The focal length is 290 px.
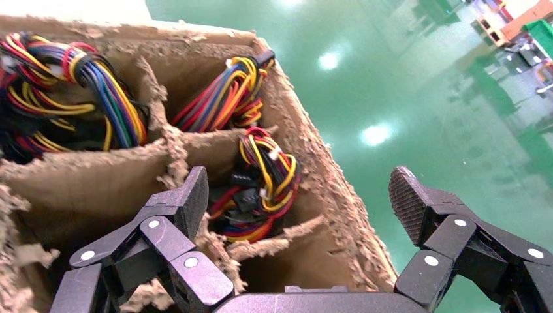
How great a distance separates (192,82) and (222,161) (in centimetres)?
8.0

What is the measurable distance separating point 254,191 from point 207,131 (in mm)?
62

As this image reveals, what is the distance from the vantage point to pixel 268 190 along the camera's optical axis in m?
0.21

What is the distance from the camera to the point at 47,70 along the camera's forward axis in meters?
0.16

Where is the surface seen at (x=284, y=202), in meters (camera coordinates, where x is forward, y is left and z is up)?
(0.207, -0.006, -0.034)

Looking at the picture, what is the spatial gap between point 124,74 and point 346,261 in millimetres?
224

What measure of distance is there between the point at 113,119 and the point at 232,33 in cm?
13.7

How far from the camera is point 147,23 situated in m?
0.21

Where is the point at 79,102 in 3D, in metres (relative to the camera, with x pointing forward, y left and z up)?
(0.215, 0.148, 0.041)

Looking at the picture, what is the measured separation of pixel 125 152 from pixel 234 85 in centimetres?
9.8

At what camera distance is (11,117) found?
0.18m

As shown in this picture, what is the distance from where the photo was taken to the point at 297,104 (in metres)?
0.25

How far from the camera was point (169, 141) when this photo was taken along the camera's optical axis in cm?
19.4

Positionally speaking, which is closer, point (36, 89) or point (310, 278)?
point (36, 89)

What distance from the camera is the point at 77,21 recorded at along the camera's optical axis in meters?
0.18

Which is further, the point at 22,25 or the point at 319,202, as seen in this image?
the point at 319,202

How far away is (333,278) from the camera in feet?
0.77

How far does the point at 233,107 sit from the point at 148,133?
0.224ft

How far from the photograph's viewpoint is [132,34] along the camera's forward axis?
20.2 cm

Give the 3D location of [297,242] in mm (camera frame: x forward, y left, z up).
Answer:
(256, -19, -77)
